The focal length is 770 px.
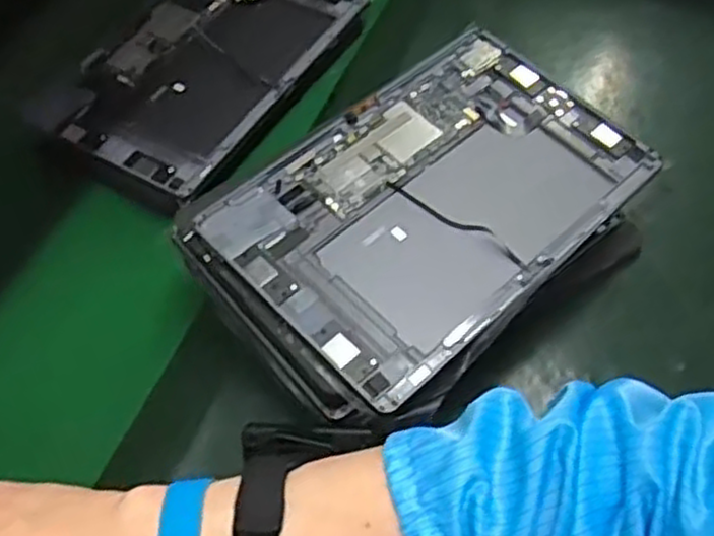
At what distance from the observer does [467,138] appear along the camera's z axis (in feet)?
1.66

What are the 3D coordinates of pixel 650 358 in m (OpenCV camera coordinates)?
(0.188, 0.058, 0.484)

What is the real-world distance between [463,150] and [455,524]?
26.2cm

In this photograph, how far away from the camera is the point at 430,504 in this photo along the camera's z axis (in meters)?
0.32

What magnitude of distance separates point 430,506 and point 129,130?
391mm

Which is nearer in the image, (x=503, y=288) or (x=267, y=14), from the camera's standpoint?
(x=503, y=288)

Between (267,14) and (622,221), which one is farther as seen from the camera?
(267,14)

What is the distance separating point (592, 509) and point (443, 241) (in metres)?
0.20

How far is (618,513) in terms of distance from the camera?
1.009ft

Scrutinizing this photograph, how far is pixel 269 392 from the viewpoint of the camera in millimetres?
478

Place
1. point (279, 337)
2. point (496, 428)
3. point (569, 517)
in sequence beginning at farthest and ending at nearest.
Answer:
point (279, 337), point (496, 428), point (569, 517)

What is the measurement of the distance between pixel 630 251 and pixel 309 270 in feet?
0.78

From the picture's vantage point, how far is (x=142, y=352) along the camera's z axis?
1.718 ft

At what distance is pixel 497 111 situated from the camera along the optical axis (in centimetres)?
52.0

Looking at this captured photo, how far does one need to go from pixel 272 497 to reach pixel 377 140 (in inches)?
9.79

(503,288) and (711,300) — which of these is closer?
(503,288)

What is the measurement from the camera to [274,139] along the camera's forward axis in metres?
0.59

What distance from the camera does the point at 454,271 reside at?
1.477 feet

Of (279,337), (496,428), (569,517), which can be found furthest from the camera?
(279,337)

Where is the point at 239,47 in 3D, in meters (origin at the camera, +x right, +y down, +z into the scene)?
(-0.096, -0.180, 0.636)

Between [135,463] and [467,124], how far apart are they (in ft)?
0.98

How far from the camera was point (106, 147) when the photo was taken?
1.892 feet

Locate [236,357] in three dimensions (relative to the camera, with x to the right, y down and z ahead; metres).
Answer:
(-0.077, 0.058, 0.493)
